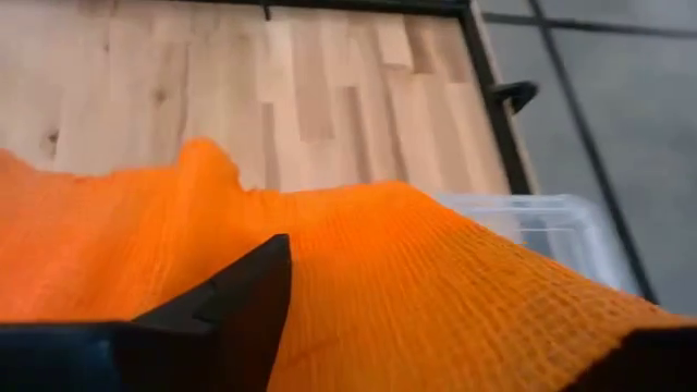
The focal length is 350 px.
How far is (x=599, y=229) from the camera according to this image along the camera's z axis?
0.948 feet

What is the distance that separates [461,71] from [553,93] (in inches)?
56.85

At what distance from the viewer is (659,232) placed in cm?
150.0

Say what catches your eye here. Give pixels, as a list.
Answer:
- strip [380, 250]

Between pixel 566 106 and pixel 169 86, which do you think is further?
pixel 566 106

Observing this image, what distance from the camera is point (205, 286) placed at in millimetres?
70

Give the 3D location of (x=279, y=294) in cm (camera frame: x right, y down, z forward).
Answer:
(-1.7, 2.6, 9.0)

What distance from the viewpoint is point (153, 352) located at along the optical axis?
0.136 ft

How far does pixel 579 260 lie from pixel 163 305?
12.56 inches

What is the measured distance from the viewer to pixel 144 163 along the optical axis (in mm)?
391

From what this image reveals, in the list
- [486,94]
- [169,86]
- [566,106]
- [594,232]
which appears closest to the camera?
[594,232]

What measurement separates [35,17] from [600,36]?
238.2cm

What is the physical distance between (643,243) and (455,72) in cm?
148.9

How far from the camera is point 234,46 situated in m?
0.469

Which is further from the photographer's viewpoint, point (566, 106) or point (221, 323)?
point (566, 106)

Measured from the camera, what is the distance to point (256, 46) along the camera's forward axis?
47.5cm

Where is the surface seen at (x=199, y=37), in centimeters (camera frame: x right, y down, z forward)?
(-19.6, -20.7, 46.3)

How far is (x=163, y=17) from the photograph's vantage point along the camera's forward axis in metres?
0.463
